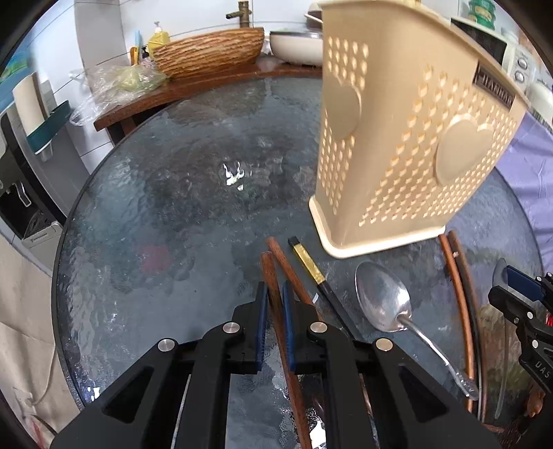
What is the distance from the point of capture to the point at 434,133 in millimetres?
65

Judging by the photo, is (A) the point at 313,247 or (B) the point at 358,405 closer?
(B) the point at 358,405

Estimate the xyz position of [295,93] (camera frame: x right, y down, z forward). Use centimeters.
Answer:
(4.0, -27.9, 36.0)

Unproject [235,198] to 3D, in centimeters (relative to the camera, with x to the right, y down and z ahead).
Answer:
(-3.7, -3.1, 18.8)

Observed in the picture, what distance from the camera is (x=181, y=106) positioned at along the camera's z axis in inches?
13.55

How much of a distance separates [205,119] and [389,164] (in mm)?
309

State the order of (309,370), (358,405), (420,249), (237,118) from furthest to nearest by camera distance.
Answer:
(237,118) → (420,249) → (309,370) → (358,405)

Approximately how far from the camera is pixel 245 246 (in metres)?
0.158

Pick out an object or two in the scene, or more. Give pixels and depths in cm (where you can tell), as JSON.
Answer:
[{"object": "brown wooden chopstick", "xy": [268, 272], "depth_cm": 14.1}, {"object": "round glass table", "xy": [145, 214]}, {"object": "metal spoon", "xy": [384, 296], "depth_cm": 11.4}, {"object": "beige perforated utensil holder", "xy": [408, 145], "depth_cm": 7.1}]

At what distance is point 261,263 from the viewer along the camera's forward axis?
15.0 centimetres

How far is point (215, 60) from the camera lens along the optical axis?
439 millimetres

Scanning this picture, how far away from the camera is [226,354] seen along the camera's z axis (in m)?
0.064

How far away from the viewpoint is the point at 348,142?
85mm

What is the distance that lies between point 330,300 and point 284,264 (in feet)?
0.130

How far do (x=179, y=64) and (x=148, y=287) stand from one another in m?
0.633

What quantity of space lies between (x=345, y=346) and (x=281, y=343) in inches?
2.34

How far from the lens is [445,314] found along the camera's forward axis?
4.67 inches

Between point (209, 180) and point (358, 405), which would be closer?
point (358, 405)
